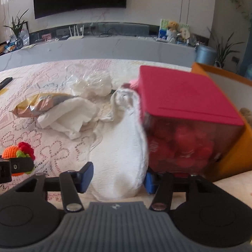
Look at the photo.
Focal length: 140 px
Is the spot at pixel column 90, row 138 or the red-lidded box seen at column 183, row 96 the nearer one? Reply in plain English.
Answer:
Between the red-lidded box seen at column 183, row 96 and the spot at pixel column 90, row 138, the nearer to the camera turns out to be the red-lidded box seen at column 183, row 96.
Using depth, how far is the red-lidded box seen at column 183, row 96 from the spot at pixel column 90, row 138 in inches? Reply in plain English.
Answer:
The spot at pixel column 90, row 138 lies at a distance from the red-lidded box seen at column 183, row 96 of about 6.4 inches.
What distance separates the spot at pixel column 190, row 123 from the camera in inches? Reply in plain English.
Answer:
The image puts the spot at pixel column 190, row 123 at a depth of 4.9 inches.
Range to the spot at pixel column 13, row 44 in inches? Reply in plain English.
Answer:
From the lens, the spot at pixel column 13, row 44 is about 52.9 inches away.
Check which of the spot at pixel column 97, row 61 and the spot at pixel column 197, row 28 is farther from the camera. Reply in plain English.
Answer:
Of the spot at pixel column 97, row 61 and the spot at pixel column 197, row 28, the more distant from the viewpoint is the spot at pixel column 197, row 28.
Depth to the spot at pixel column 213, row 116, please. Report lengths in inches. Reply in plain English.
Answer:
From the lens, the spot at pixel column 213, row 116 is about 4.9 inches away.
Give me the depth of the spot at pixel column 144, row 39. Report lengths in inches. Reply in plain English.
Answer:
Measured from the camera, the spot at pixel column 144, row 39 is 56.2 inches away.
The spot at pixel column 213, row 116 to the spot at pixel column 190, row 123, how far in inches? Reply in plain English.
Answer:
distance from the spot at pixel column 213, row 116 to the spot at pixel column 190, row 123 is roughly 1.1 inches
